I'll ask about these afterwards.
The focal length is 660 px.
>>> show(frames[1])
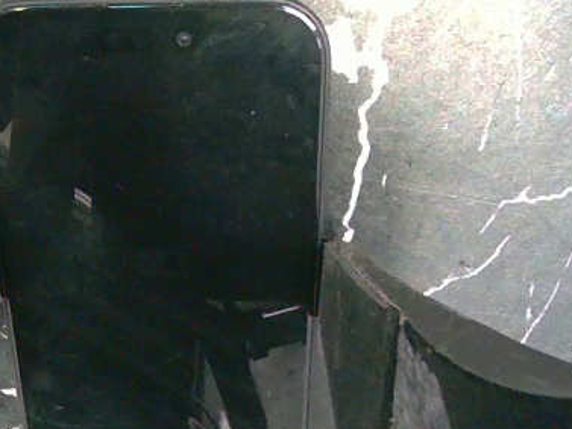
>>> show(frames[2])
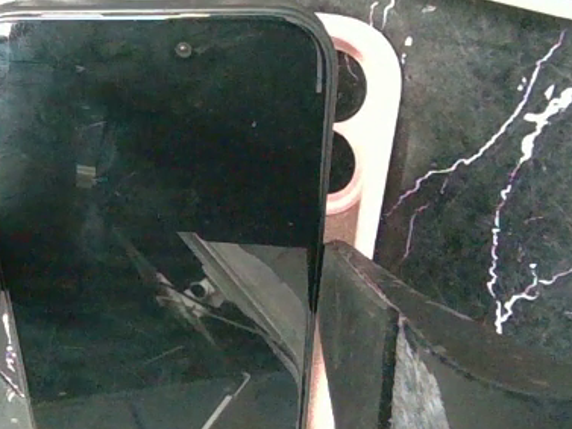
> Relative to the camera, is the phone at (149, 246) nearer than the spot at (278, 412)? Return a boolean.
True
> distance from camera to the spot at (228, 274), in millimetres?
138
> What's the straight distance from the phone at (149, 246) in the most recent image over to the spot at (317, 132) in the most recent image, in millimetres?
42
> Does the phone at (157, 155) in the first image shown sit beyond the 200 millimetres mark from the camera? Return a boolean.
False
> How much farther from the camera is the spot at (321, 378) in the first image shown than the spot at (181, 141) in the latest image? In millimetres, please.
44
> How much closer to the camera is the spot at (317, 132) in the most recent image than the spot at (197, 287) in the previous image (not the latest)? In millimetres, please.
23
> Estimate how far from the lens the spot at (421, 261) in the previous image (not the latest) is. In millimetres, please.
158
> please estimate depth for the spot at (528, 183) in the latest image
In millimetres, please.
139
